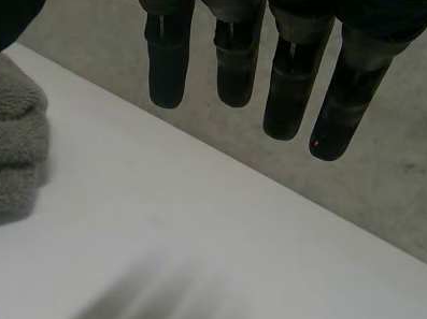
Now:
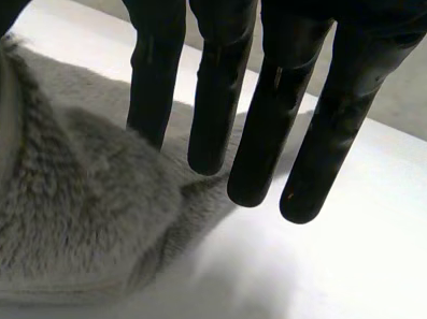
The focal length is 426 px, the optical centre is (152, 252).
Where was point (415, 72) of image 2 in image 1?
[380, 179]
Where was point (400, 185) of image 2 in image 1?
[357, 292]
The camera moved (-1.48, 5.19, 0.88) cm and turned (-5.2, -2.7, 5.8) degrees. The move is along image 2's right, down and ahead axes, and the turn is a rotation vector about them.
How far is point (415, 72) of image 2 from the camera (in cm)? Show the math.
In image 1: (380, 179)
Lens distortion: too large to triangulate
Estimated depth: about 57.6 cm
